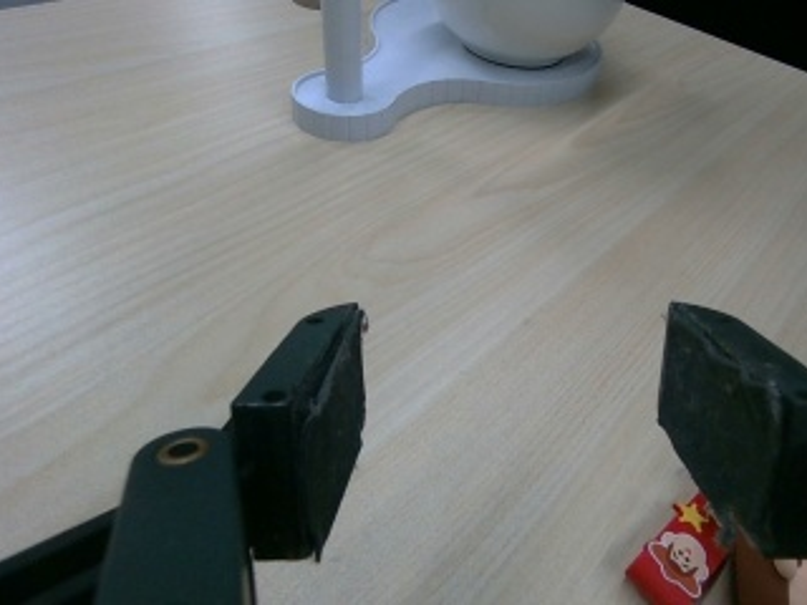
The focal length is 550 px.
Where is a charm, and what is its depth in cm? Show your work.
Position in the image: (684, 558)
Opposite edges: (658, 535), (714, 577)
Size in pixels = sqrt((714 - 658)^2 + (577 - 535)^2) = 70 px
Real size: about 1.8 cm
Distance from the camera = focal length * real size / size in pixels = 550 * 1.8 / 70 = 14.1 cm
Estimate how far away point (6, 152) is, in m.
0.255
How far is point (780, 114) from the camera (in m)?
0.396
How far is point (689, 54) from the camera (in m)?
0.461
